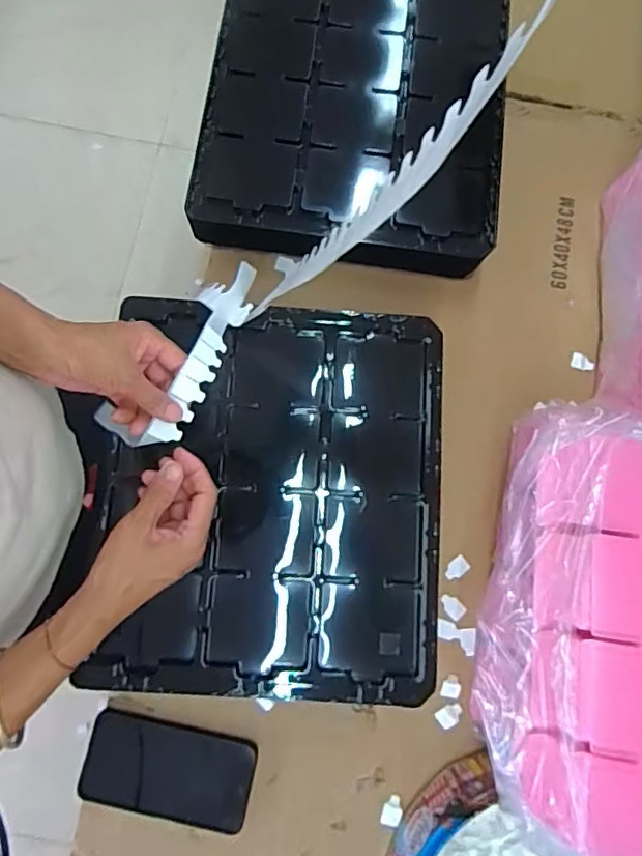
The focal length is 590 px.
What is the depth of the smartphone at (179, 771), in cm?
58.7
